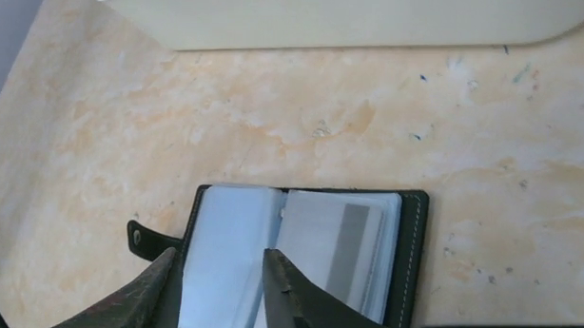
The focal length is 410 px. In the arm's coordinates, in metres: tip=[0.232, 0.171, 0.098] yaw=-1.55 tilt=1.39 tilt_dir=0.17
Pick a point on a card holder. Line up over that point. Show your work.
Card holder: at (149, 242)
Spot straight below the gripper: (332, 301)
Offset right in the picture ≈ -0.117 m
Offset up in the picture ≈ 0.050 m
Picture right, in the arm's axes = (cos(yaw), sin(yaw)) = (cos(-1.55), sin(-1.55)) = (0.021, -1.000)
Picture up, in the arm's axes = (-sin(yaw), cos(yaw)) = (1.000, 0.021)
Move = offset right × picture right + offset up × picture up = -0.117 × (0.021, -1.000) + 0.050 × (1.000, 0.021) = (0.048, 0.118) m
New position = tip + move = (0.232, 0.171) + (0.048, 0.118) = (0.280, 0.289) m
Length of the move = √(0.048² + 0.118²) = 0.127 m
Already lined up (within 0.02 m)? 0.127 ≥ 0.02, so no
